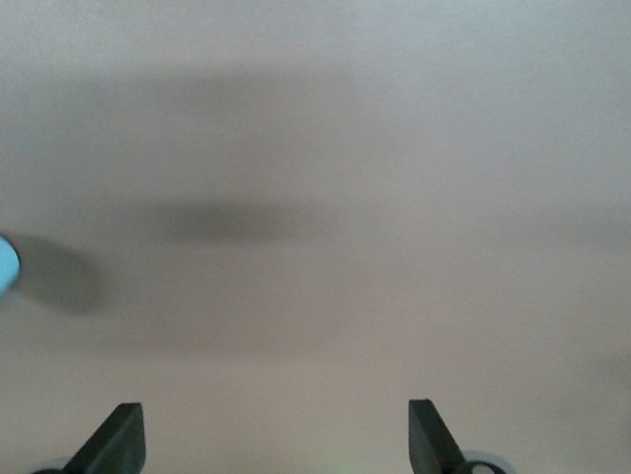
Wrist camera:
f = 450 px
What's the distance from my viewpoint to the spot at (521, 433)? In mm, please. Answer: 491 mm
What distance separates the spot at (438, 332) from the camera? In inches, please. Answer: 17.5 in
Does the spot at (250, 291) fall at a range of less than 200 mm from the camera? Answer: no
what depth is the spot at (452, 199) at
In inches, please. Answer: 15.4 in
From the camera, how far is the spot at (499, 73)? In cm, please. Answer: 34.8 cm
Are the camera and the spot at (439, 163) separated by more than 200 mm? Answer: yes
